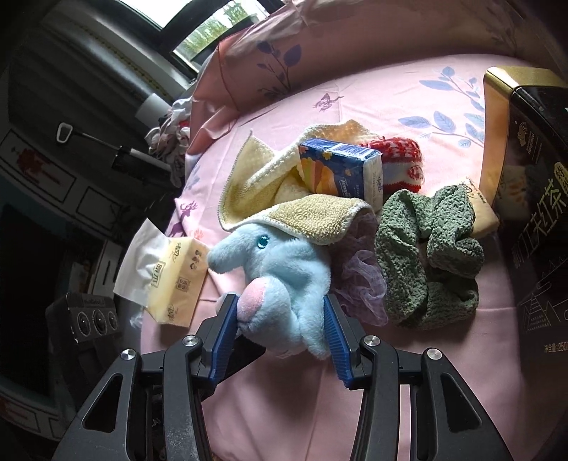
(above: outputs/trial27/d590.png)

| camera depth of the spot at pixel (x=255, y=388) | 175mm |
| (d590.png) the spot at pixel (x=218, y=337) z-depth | 80mm |
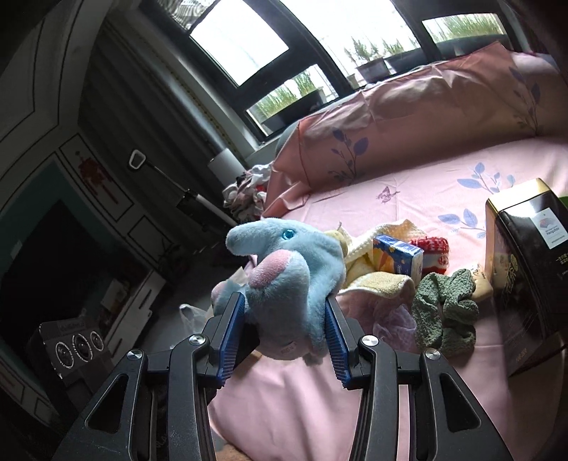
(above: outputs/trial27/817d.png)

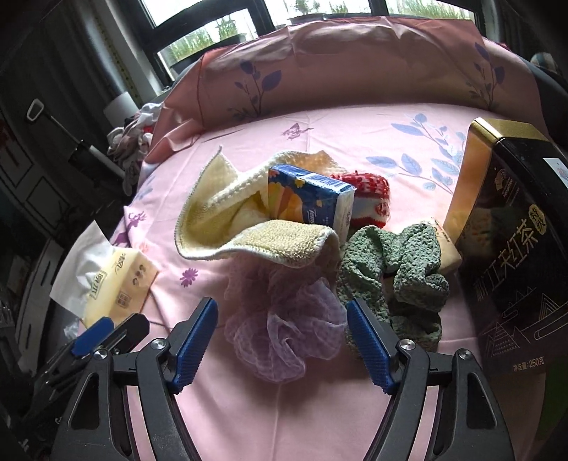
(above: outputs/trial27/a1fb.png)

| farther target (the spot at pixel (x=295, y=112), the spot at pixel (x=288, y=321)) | The spot at pixel (x=295, y=112) |
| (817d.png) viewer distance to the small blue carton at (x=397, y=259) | 234mm |
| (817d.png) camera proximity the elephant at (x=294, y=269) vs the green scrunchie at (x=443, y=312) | The elephant |
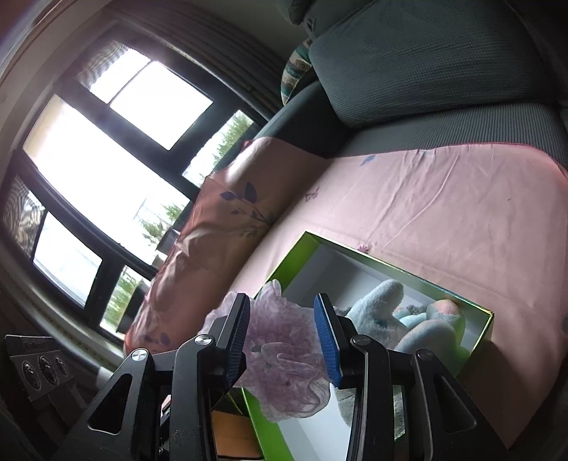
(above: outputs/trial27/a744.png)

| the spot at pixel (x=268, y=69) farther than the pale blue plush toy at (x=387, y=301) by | 826mm |
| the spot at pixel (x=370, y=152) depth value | 475mm |
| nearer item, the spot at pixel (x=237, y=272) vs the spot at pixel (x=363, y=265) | The spot at pixel (x=363, y=265) |
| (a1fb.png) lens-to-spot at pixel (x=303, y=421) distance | 118mm |
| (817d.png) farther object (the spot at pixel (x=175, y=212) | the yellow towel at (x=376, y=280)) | The spot at pixel (x=175, y=212) |
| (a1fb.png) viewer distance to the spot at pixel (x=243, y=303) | 151mm |
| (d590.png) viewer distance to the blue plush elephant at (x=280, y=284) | 111mm |
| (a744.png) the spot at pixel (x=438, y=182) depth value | 258mm |
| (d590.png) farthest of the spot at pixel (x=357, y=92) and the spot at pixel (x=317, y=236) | The spot at pixel (x=357, y=92) |
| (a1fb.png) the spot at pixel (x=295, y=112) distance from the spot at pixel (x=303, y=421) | 481mm |
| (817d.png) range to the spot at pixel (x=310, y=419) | 203mm |
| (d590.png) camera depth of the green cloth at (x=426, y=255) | 121mm |
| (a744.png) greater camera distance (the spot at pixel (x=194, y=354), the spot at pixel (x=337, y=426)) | The spot at pixel (x=337, y=426) |
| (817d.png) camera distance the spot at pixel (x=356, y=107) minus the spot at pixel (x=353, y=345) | 430mm |
